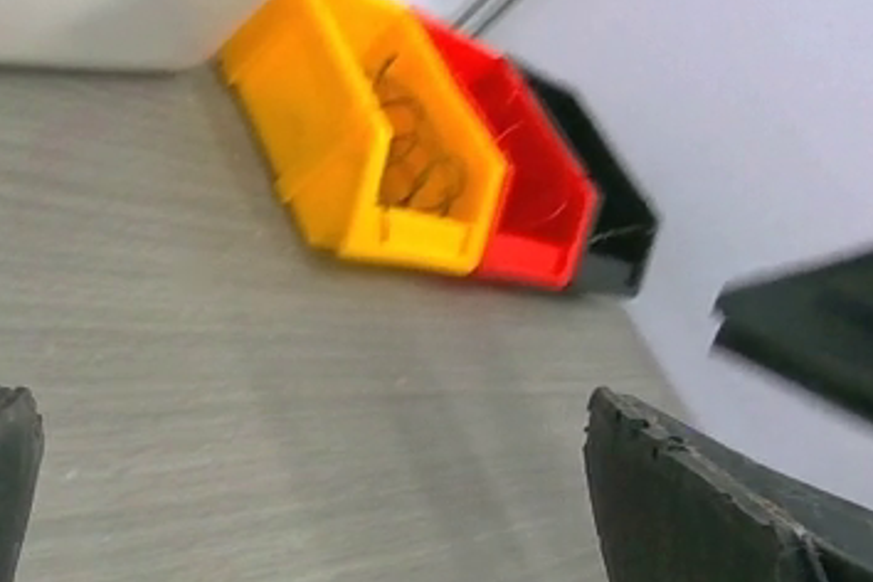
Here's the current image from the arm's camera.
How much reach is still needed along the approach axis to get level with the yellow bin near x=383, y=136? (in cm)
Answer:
29.3 cm or so.
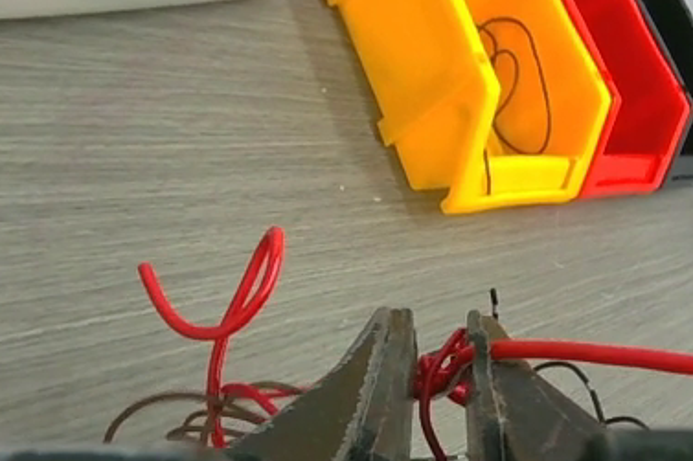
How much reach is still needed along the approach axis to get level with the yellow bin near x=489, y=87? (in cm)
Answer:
18.6 cm or so.
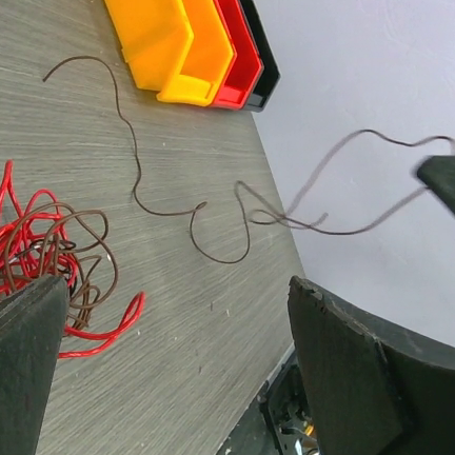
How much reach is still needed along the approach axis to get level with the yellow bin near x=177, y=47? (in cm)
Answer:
30.1 cm or so.
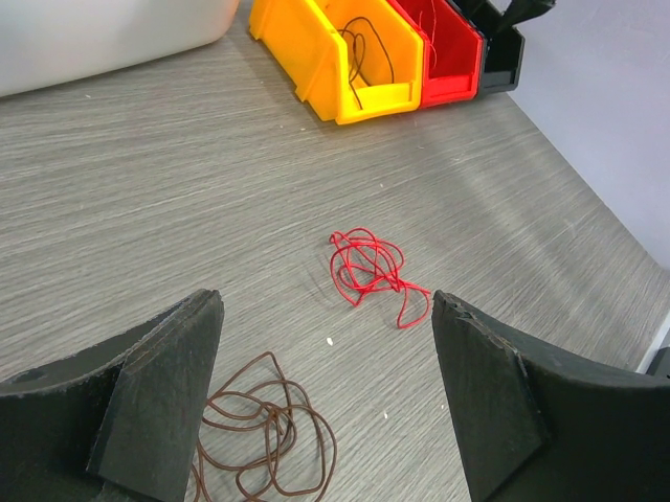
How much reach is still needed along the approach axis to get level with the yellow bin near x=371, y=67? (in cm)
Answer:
35.9 cm or so.
